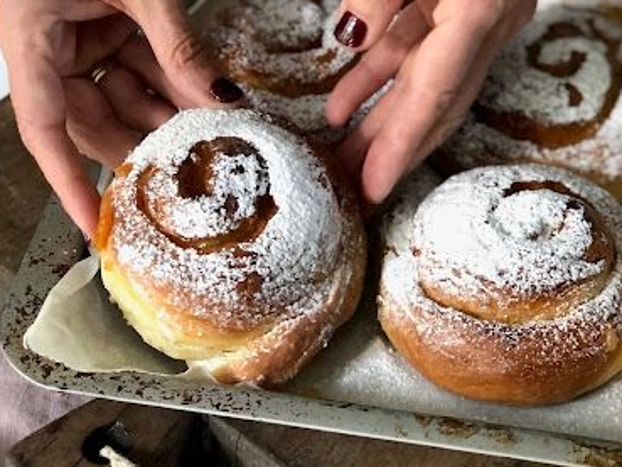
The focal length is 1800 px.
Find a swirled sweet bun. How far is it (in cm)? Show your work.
Position in the image: (231, 245)
Endpoints: (147, 137), (316, 349)
Apparent size = √((316 - 147)² + (349 - 137)²) = 271 px
True size ≈ 9.5 cm
Depth = focal length × true size / apparent size = 1800 × 9.5 / 271 = 63.1 cm
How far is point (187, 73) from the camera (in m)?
0.656
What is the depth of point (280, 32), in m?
0.725
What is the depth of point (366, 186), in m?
0.666
